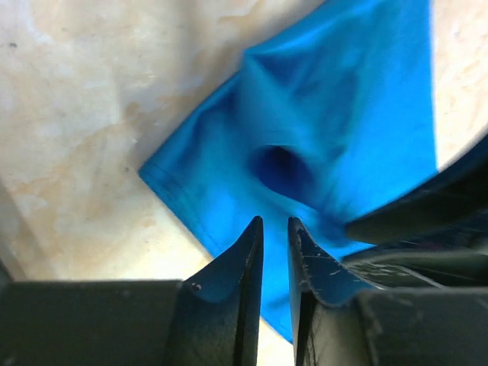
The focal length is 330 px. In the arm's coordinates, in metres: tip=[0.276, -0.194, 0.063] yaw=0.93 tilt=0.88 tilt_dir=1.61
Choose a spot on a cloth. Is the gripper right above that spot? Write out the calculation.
Cloth: at (305, 142)
Where the gripper would land: (221, 198)
Error right in the picture: about 0.057 m
Error up in the picture: about 0.022 m
Picture right, in the arm's axes = (cos(yaw), sin(yaw)) = (cos(0.93), sin(0.93)) = (0.598, 0.802)
Picture up, in the arm's axes = (-sin(yaw), cos(yaw)) = (-0.802, 0.598)
Move = error right * picture right + error up * picture up = 0.057 * (0.598, 0.802) + 0.022 * (-0.802, 0.598) = (0.016, 0.059) m
Goal = tip + move = (0.276, -0.194) + (0.016, 0.059) = (0.292, -0.135) m
Distance to move = sqrt(0.016^2 + 0.059^2) = 0.061 m
Lined up (within 0.02 m)? 0.061 >= 0.02, so no
